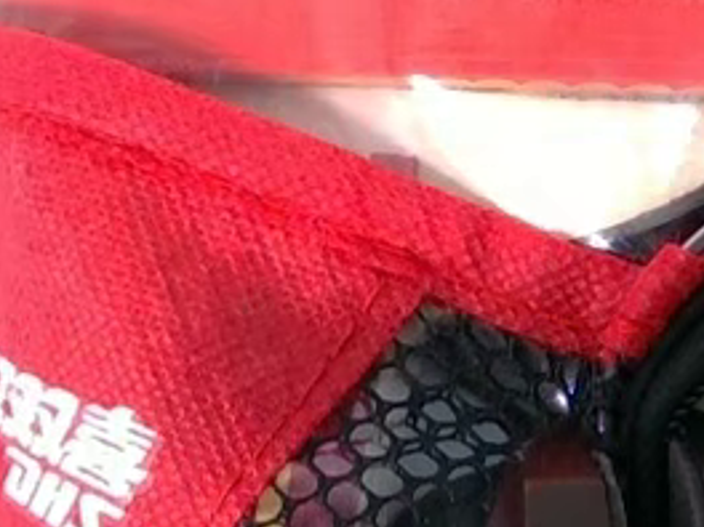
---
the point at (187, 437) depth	10.9cm.
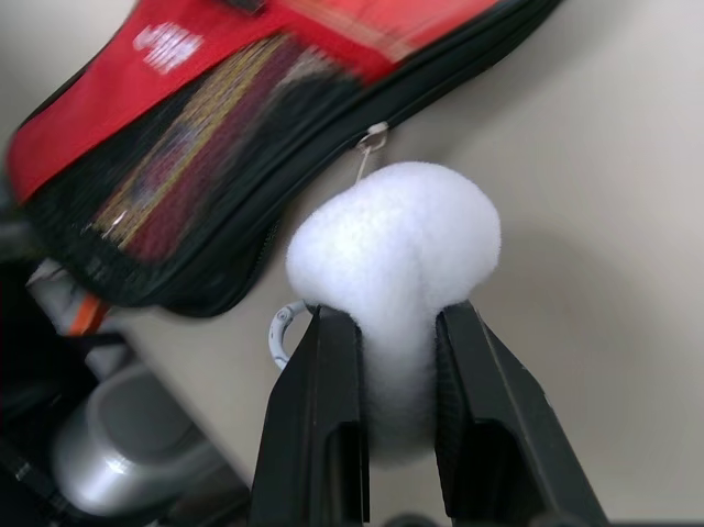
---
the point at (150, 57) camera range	16.4cm.
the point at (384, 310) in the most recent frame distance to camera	7.2cm.
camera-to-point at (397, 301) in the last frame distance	7.2cm.
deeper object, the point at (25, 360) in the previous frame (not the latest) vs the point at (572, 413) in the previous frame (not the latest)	The point at (25, 360) in the previous frame (not the latest).
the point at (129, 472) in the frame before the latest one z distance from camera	11.3cm.
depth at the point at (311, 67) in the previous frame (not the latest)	12.6cm.
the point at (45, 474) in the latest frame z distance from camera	27.2cm.
